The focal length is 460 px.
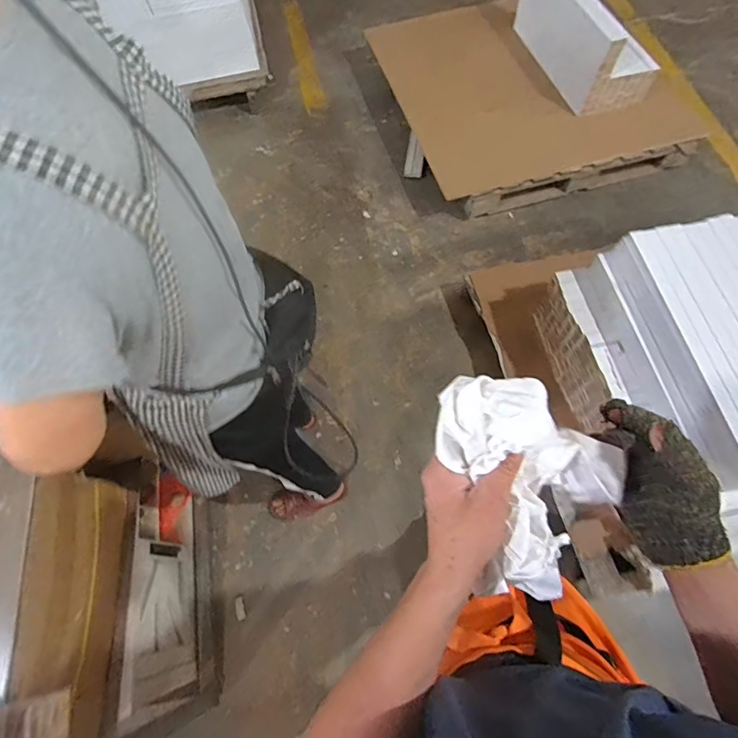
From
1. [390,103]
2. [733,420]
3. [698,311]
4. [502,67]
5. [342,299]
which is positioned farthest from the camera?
[390,103]

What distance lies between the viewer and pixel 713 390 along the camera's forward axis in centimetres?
113.6

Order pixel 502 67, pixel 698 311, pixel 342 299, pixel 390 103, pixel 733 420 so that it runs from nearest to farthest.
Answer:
pixel 733 420, pixel 698 311, pixel 342 299, pixel 502 67, pixel 390 103

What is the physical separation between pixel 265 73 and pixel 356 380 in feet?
5.599

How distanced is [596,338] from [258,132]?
177.5cm

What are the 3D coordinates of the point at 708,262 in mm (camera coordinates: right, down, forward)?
(986, -308, 1322)

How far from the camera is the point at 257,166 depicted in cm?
210.3

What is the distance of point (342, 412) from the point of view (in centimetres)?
157.7

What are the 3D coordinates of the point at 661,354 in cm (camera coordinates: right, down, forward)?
(79.2, -3.8, 123.5)

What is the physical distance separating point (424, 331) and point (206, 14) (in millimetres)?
1740

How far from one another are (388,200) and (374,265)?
0.369 m

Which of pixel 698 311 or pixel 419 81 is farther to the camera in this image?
pixel 419 81

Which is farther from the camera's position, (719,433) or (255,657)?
(255,657)

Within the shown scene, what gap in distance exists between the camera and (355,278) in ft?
6.096

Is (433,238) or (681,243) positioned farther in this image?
(433,238)

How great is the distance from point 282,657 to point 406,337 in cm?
111.6

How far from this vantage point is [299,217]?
6.596ft

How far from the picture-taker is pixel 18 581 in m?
0.601

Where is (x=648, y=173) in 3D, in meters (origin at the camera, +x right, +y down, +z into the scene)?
(1.379, -0.964, 2.249)

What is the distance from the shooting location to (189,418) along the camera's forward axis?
26.60 inches

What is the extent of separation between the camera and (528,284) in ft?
5.136

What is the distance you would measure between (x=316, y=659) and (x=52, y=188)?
54.22 inches

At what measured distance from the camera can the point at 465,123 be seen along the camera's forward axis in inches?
89.71
